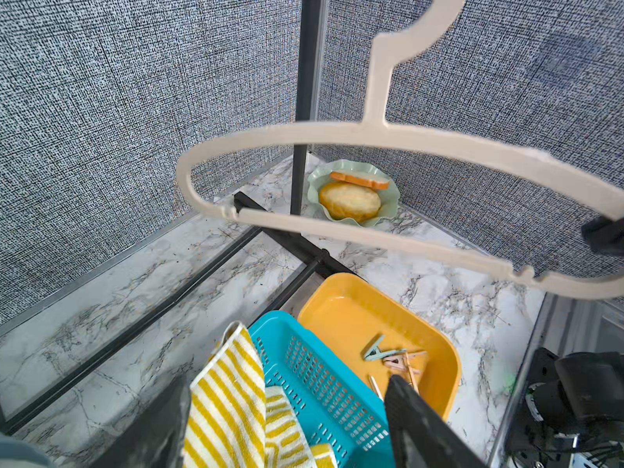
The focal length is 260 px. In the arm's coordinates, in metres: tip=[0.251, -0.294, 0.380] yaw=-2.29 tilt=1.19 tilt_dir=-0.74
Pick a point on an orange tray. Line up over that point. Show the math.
Orange tray: pixel (349, 312)
Where the gripper would land: (274, 455)
Offset right in the image ≈ 0.141 m
Offset up in the image ≈ 0.203 m
Image right, in the arm's axes = (cos(yaw), sin(yaw)) = (cos(-2.29), sin(-2.29)) = (-0.659, -0.752)
Image up, in the arm's axes = (-sin(yaw), cos(yaw)) = (0.752, -0.659)
Move = offset right × image right + offset up × image up = 0.141 × (-0.659, -0.752) + 0.203 × (0.752, -0.659) = (0.060, -0.240) m
Target = tip + move = (0.251, -0.294) + (0.060, -0.240) = (0.311, -0.534) m
Distance to move = √(0.060² + (-0.240)²) = 0.247 m
Already lined up (within 0.02 m)? 0.247 ≥ 0.02, so no
